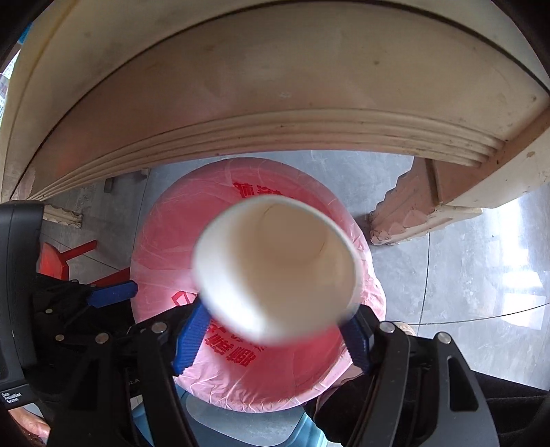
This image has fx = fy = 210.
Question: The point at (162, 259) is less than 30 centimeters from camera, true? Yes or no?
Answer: Yes

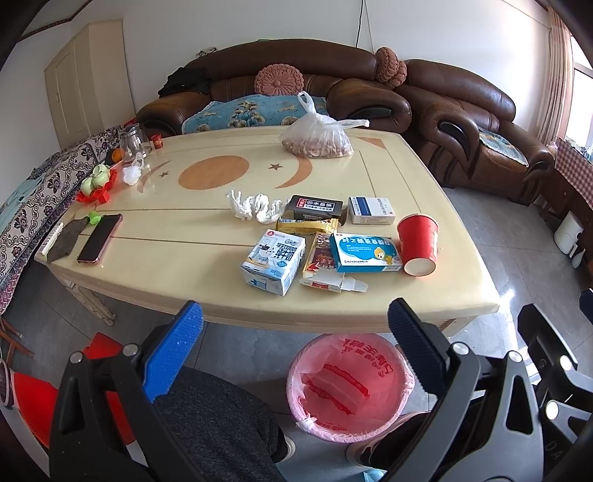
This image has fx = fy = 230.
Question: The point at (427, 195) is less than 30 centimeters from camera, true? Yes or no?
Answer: No

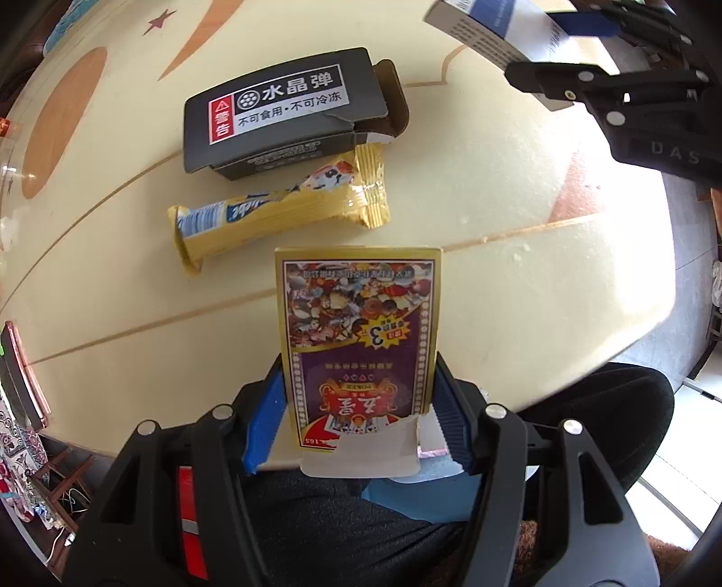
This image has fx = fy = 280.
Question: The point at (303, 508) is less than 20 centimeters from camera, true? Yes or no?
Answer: No

